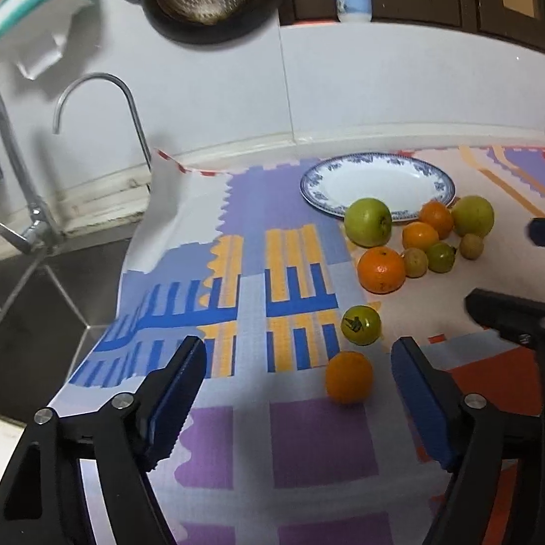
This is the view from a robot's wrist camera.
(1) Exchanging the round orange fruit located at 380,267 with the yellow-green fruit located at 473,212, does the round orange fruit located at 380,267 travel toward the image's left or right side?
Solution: Right.
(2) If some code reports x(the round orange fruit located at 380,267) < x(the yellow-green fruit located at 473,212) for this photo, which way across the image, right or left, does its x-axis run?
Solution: Right.
